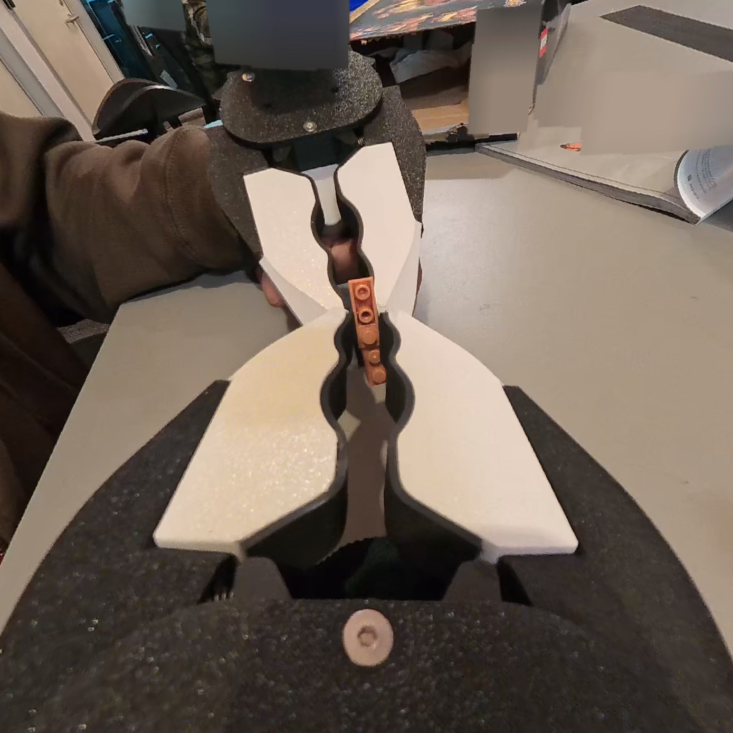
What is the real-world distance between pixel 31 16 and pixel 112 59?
80.9 cm

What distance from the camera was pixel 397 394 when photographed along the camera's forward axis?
101 mm

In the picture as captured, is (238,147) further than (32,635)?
Yes

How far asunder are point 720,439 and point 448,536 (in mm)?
167

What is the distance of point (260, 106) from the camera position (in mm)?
179

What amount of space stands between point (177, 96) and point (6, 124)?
17.4 cm

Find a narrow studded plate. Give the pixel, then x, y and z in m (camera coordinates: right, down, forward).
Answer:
(367, 329), at (0.000, -0.013, 0.141)

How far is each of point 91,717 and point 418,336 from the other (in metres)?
0.09

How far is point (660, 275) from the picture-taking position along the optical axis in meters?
0.23

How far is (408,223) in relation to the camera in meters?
0.16

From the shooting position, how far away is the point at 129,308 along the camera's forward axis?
1.134 feet

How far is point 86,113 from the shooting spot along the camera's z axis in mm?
2891

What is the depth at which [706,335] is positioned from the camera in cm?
20.3

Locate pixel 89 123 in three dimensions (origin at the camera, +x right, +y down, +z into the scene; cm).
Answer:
(-187.6, -166.6, 280.3)

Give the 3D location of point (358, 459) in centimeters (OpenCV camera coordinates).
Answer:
(-0.4, 4.4, 20.9)

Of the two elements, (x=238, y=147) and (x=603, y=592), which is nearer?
(x=603, y=592)

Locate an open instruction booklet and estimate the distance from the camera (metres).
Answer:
(717, 186), 0.250 metres

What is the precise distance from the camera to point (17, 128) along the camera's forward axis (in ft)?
1.00
